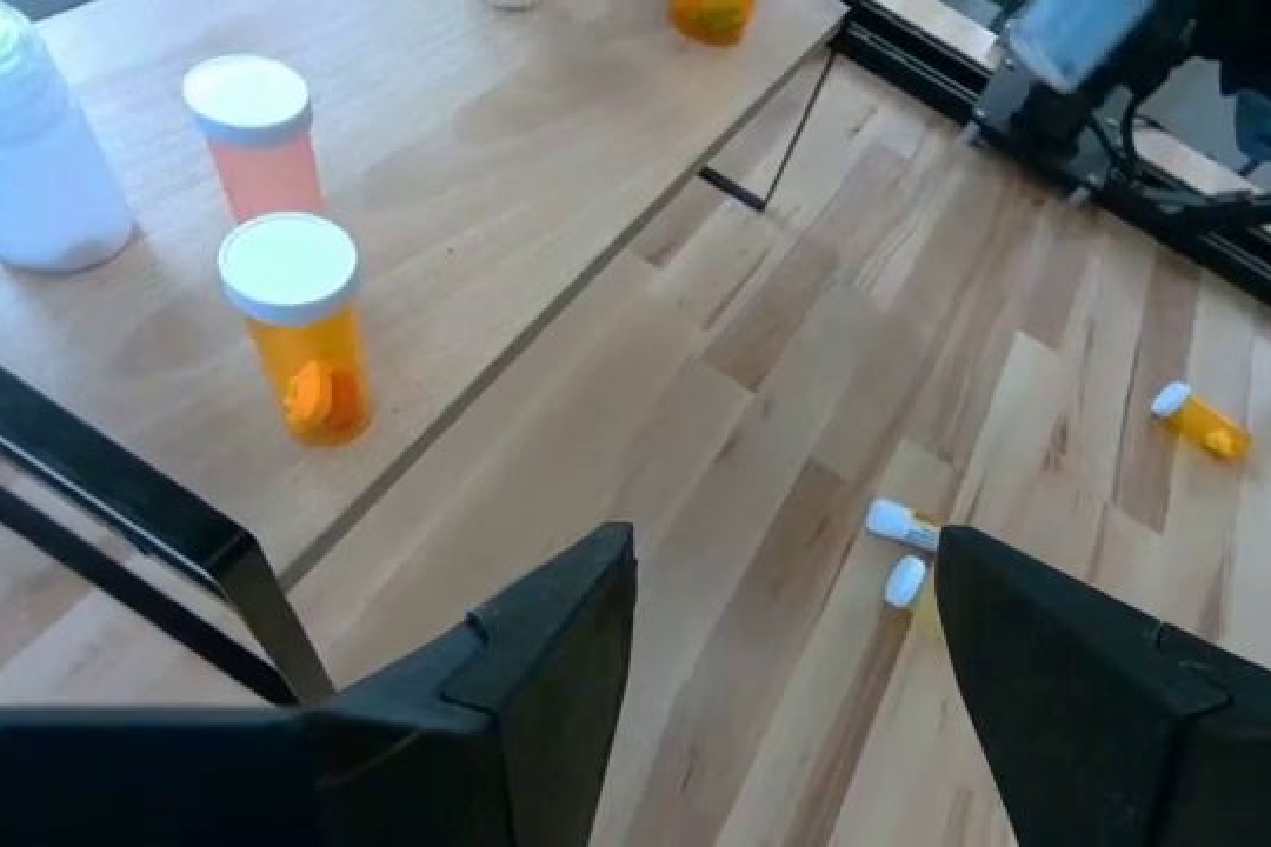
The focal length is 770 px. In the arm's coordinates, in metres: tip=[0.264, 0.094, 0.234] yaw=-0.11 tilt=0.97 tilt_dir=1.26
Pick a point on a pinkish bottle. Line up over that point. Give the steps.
Pinkish bottle: pixel (243, 90)
Going straight down, the gripper lands at: (591, 807)
Offset right in the image ≈ -0.121 m
Offset up in the image ≈ 0.122 m
Image right, in the arm's axes = (cos(yaw), sin(yaw)) = (cos(-0.11), sin(-0.11)) = (0.994, -0.110)
Image up, in the arm's axes = (-sin(yaw), cos(yaw)) = (0.110, 0.994)
Move = offset right × image right + offset up × image up = -0.121 × (0.994, -0.110) + 0.122 × (0.110, 0.994) = (-0.107, 0.135) m
Target = tip + move = (0.264, 0.094) + (-0.107, 0.135) = (0.157, 0.229) m
Length of the move = √((-0.107)² + 0.135²) = 0.172 m
Already lined up (within 0.02 m)? 0.172 ≥ 0.02, so no
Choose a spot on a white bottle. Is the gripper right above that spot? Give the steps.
White bottle: pixel (55, 224)
Going straight down, the gripper lands at: (591, 807)
Offset right in the image ≈ -0.170 m
Offset up in the image ≈ 0.108 m
Image right, in the arm's axes = (cos(yaw), sin(yaw)) = (cos(-0.11), sin(-0.11)) = (0.994, -0.110)
Image up, in the arm's axes = (-sin(yaw), cos(yaw)) = (0.110, 0.994)
Move = offset right × image right + offset up × image up = -0.170 × (0.994, -0.110) + 0.108 × (0.110, 0.994) = (-0.157, 0.126) m
Target = tip + move = (0.264, 0.094) + (-0.157, 0.126) = (0.107, 0.220) m
Length of the move = √((-0.157)² + 0.126²) = 0.201 m
Lined up (within 0.02 m)? 0.201 ≥ 0.02, so no
